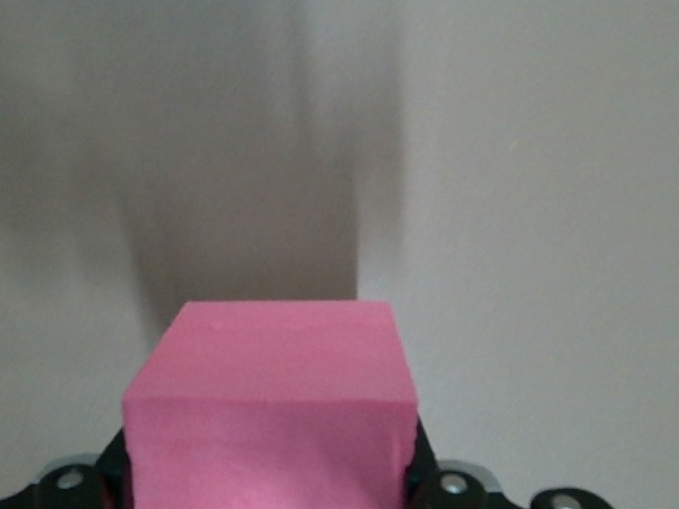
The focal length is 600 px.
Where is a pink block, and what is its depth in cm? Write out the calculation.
Pixel: (272, 412)
Edge pixels: (127, 442), (413, 442)
Size in pixels = 413 - 127 = 286 px
Physical size ~ 5.6 cm
Distance = focal length * physical size / size in pixels = 600 * 5.6 / 286 = 11.7 cm
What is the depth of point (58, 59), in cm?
17.9
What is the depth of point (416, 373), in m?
0.214
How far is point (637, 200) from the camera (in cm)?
20.9
